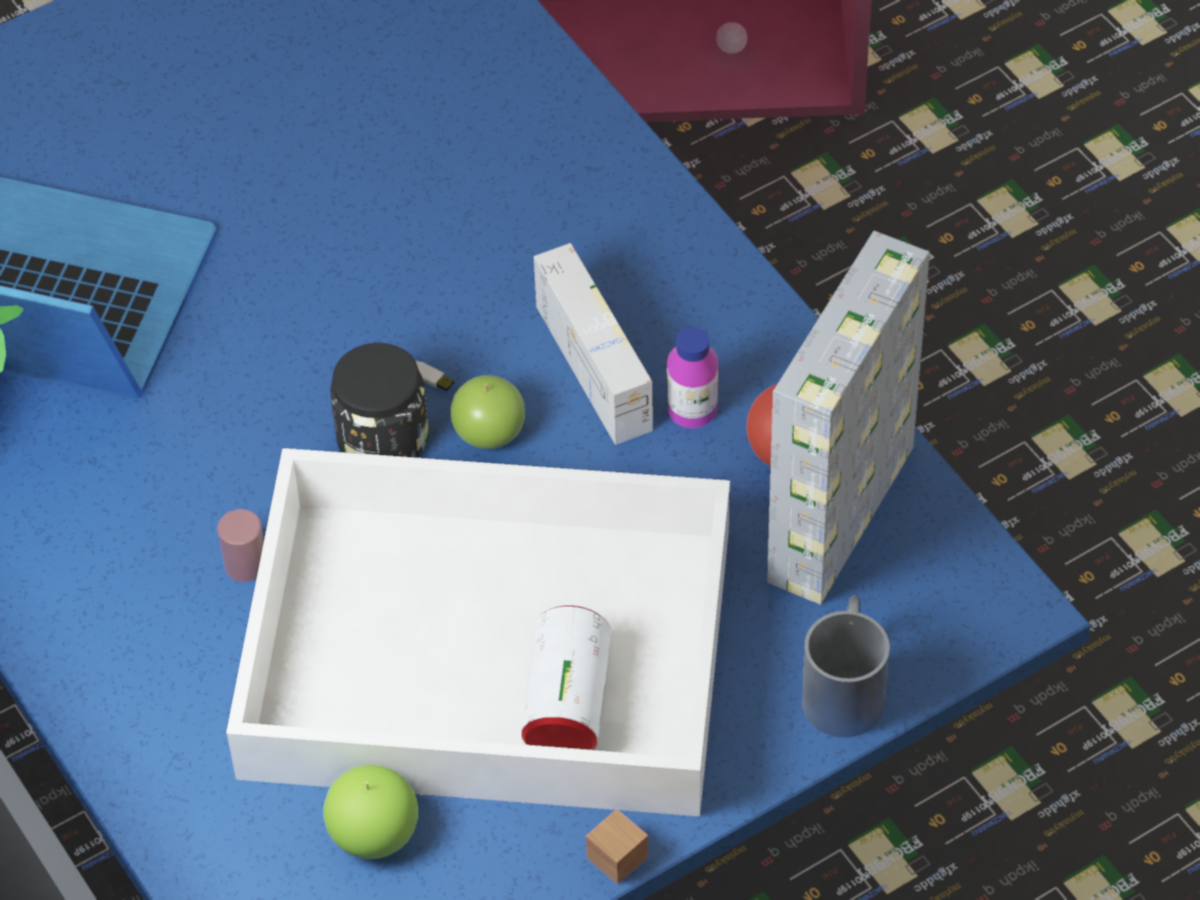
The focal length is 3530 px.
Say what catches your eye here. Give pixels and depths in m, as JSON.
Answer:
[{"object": "box", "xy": [593, 344], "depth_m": 3.215}, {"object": "cylinder", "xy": [241, 544], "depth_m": 3.111}]

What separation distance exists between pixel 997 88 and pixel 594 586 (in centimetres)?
156.5

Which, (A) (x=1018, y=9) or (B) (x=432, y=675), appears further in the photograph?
(A) (x=1018, y=9)

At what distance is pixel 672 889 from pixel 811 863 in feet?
0.506

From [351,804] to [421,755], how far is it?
0.076m

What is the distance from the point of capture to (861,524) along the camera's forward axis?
3.159m

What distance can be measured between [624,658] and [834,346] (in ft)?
1.162

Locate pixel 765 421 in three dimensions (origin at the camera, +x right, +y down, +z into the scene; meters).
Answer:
(0.149, -0.026, 3.171)

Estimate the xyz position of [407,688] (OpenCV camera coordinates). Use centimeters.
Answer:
(-16.8, 20.8, 308.4)

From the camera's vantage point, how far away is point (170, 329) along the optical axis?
332.4 centimetres

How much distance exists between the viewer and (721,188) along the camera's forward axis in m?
4.413

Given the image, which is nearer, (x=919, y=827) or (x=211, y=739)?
(x=211, y=739)

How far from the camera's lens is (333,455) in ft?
10.327

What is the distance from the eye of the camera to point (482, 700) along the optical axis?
10.089 feet

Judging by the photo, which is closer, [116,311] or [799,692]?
[799,692]

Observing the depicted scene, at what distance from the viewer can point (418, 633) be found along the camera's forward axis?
3118mm

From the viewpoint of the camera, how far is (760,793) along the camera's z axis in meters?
3.016

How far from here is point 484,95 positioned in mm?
3504
